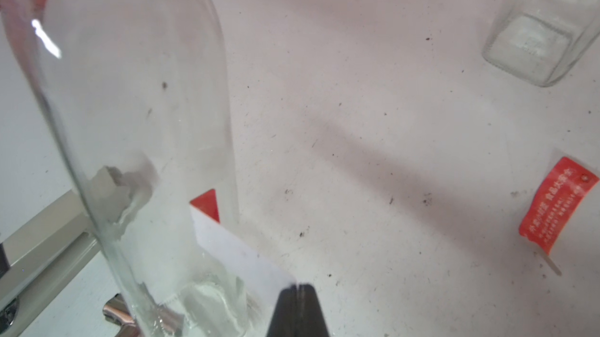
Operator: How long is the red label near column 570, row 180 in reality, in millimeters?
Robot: 54 mm
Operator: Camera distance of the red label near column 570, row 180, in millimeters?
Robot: 199 mm
